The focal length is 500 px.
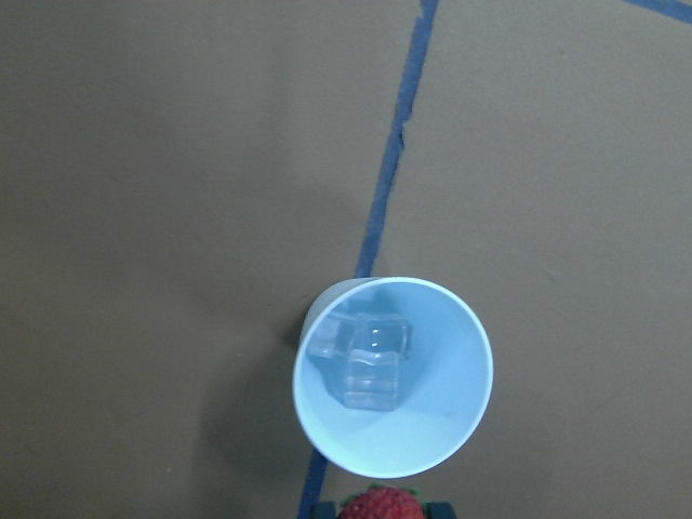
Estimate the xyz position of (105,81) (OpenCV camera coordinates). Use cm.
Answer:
(-11.6, -8.7, 24.1)

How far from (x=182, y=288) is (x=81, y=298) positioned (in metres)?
0.048

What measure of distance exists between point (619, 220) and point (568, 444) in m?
0.134

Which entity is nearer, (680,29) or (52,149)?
(52,149)

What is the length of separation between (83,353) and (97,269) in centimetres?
4.2

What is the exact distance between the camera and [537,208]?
0.920 feet

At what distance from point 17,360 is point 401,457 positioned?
190 mm

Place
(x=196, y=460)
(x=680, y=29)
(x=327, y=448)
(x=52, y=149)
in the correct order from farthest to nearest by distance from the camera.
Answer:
(x=680, y=29) > (x=196, y=460) > (x=52, y=149) > (x=327, y=448)

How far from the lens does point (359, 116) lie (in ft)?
0.856

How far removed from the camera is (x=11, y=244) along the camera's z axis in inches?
9.46

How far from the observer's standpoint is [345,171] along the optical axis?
0.262 meters

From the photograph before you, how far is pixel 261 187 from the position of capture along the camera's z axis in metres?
0.256

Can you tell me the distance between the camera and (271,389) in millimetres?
265

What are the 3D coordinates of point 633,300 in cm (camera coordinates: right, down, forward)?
(16.8, 2.2, 29.4)

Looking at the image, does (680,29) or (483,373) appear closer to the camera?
(483,373)

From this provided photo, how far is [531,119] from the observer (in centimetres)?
27.5

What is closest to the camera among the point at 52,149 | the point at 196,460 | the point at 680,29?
the point at 52,149

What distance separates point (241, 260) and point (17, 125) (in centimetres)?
12.1

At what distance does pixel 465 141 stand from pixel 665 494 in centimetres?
25.0

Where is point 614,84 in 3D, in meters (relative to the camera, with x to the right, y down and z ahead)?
(0.150, -0.100, 0.281)

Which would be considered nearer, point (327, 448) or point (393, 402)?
point (327, 448)

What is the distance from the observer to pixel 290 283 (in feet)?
0.861

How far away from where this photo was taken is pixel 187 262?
254mm
